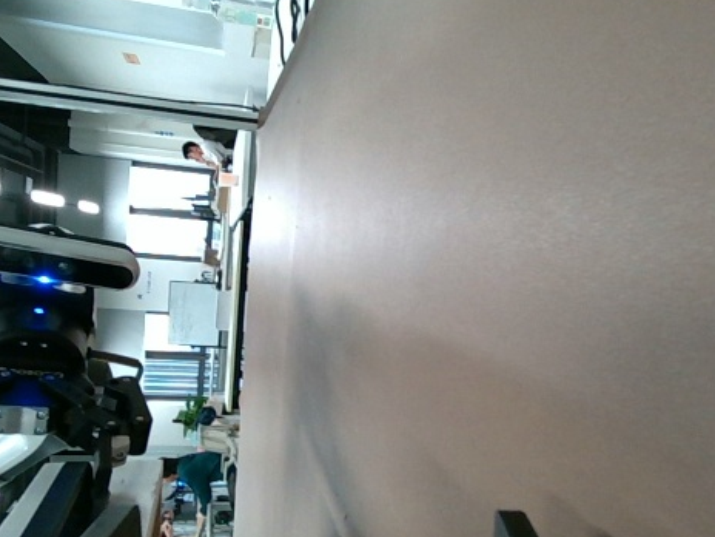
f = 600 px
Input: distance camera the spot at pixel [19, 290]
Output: about 39.4 centimeters
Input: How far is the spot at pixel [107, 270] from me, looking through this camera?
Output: about 40.9 centimeters
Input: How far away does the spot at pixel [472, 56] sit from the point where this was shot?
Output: about 24.0 centimeters
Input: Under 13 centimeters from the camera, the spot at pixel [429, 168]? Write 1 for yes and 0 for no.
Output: 0
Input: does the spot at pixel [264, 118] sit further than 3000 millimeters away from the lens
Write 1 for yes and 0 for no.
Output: 0
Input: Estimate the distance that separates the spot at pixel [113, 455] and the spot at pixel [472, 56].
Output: about 31.1 centimeters
